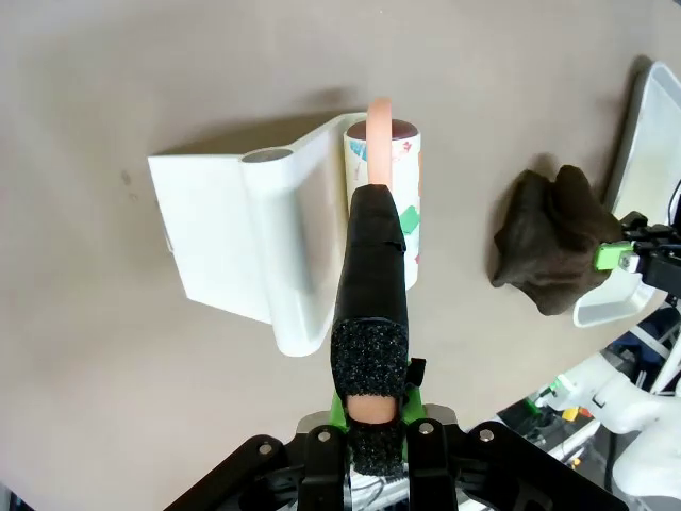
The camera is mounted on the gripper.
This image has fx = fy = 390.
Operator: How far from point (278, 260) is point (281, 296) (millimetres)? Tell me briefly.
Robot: The straight-line distance between point (281, 296) and point (278, 260) is 20 millimeters.
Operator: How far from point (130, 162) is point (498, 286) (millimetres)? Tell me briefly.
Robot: The straight-line distance between point (498, 286) and point (130, 162) is 340 millimeters.
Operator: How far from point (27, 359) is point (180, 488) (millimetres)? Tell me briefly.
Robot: The straight-line distance between point (180, 488) and point (27, 359) is 226 millimeters.
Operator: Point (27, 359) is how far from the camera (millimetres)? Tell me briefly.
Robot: In this image, the depth of point (27, 359) is roughly 228 millimeters.
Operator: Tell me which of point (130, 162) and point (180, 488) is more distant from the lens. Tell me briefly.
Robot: Ranking point (130, 162) and point (180, 488) by depth, the farther comes out as point (180, 488).
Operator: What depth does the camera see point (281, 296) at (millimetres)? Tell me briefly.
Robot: The camera is separated from point (281, 296) by 182 millimeters.
